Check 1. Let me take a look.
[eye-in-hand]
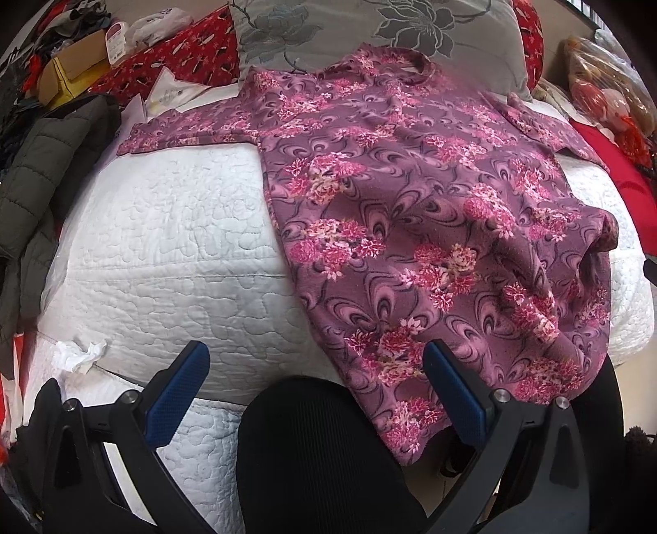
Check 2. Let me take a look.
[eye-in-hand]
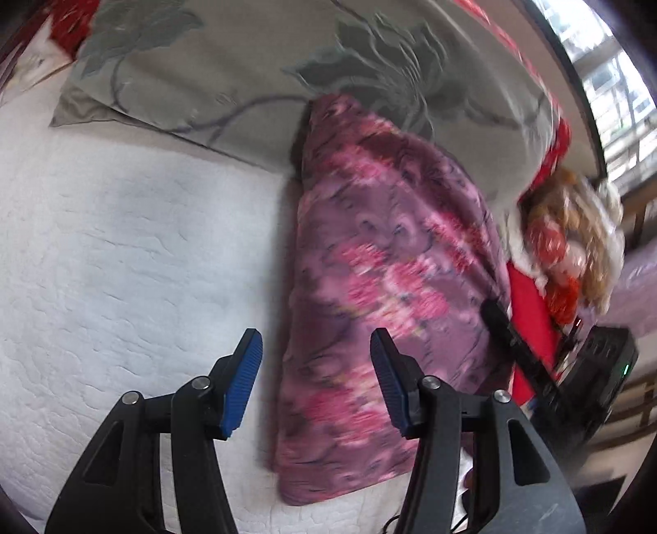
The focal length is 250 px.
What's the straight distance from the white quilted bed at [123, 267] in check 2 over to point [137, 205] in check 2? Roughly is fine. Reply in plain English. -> Just about 6cm.
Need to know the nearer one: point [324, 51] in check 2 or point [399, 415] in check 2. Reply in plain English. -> Pretty sure it's point [399, 415] in check 2.
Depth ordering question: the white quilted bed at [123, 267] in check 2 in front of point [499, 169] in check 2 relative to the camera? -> yes
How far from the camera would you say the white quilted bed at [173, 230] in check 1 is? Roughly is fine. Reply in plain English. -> Its depth is about 23cm.
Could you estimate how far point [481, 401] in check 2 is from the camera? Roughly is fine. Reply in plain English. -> Roughly 6cm.
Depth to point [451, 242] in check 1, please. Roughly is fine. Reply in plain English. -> Its depth is about 17cm.
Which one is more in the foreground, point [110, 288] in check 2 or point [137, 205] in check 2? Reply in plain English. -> point [110, 288] in check 2
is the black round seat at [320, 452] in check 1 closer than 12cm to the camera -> no
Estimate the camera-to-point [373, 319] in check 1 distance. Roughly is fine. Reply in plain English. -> Roughly 18cm from the viewpoint.
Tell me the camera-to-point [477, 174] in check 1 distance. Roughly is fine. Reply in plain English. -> Around 17cm.
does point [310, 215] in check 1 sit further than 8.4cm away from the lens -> yes
